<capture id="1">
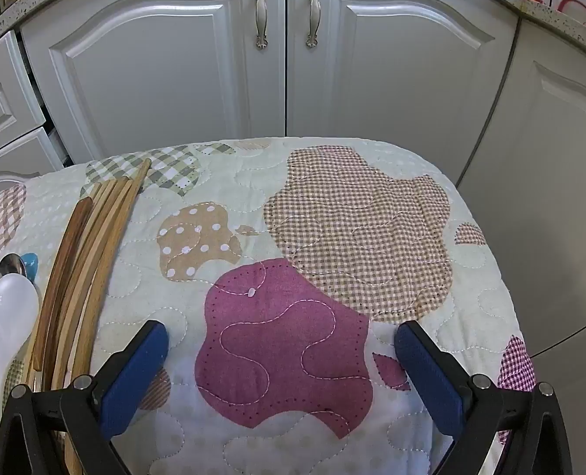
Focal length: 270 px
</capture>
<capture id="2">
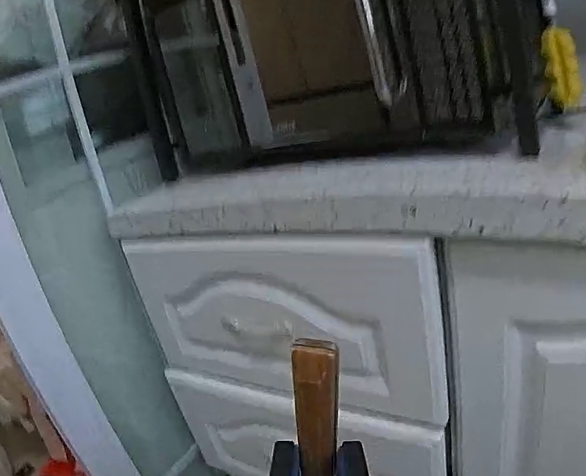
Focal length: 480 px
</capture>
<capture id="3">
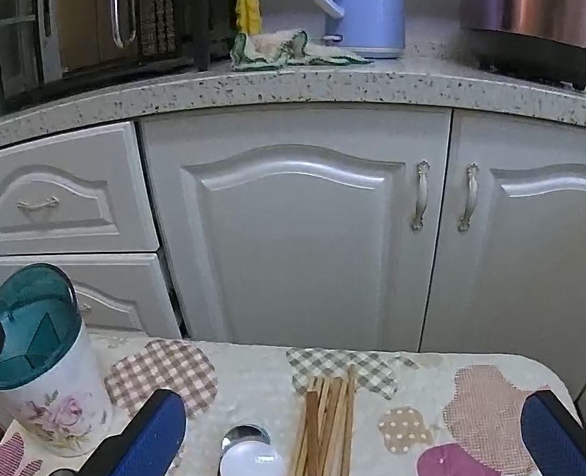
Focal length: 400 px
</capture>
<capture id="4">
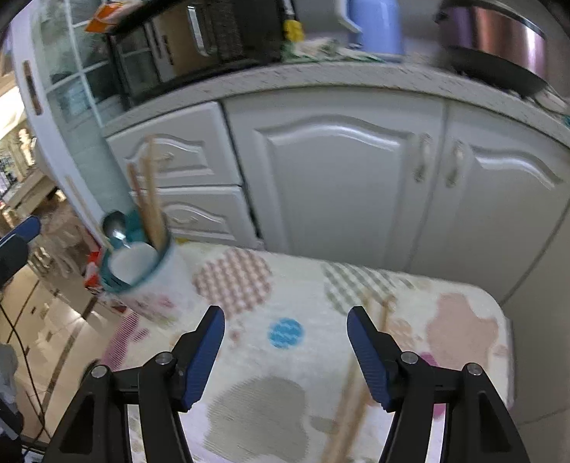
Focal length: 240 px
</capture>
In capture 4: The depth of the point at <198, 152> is 53.0 cm.
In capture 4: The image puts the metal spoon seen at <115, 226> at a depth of 26.9 cm.
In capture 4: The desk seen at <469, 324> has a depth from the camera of 22.7 cm.
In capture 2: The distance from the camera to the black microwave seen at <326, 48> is 50.4 cm.
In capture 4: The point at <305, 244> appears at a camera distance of 68.1 cm.
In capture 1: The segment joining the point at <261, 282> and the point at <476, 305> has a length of 11.2 cm.
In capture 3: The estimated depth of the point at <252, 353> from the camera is 40.6 cm.
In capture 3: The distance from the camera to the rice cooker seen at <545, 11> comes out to 44.5 cm.
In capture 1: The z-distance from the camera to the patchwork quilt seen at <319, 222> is 14.4 cm.
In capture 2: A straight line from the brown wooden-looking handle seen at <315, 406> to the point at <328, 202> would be 34.7 cm long.
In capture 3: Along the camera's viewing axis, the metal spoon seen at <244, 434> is 30.4 cm out.
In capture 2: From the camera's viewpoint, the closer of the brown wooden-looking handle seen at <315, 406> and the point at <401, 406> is the brown wooden-looking handle seen at <315, 406>.
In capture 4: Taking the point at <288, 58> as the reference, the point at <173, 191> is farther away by 26.4 cm.
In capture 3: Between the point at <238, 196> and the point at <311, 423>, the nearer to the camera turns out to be the point at <311, 423>.
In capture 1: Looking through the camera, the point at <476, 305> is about 11.3 cm away.
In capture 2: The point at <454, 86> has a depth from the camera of 44.3 cm.
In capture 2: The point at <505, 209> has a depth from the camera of 35.4 cm.
